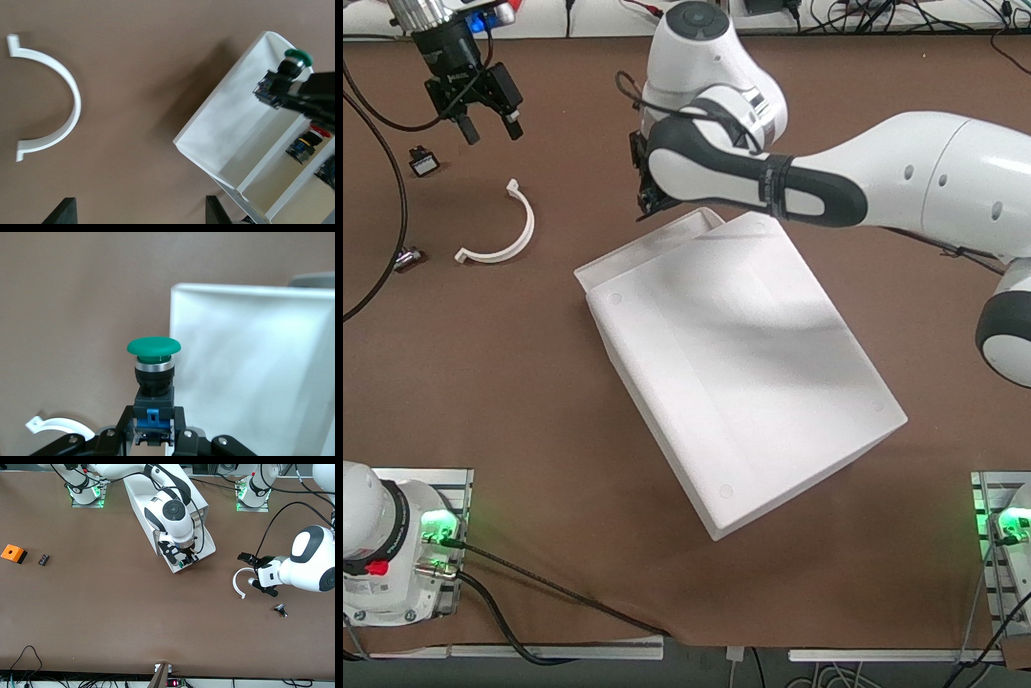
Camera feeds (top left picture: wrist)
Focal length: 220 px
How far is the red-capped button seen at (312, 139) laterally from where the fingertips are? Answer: The side-to-side move that centers the gripper on the red-capped button seen at (312, 139) is 307 mm right.
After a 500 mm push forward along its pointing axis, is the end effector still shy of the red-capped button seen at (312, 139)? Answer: no
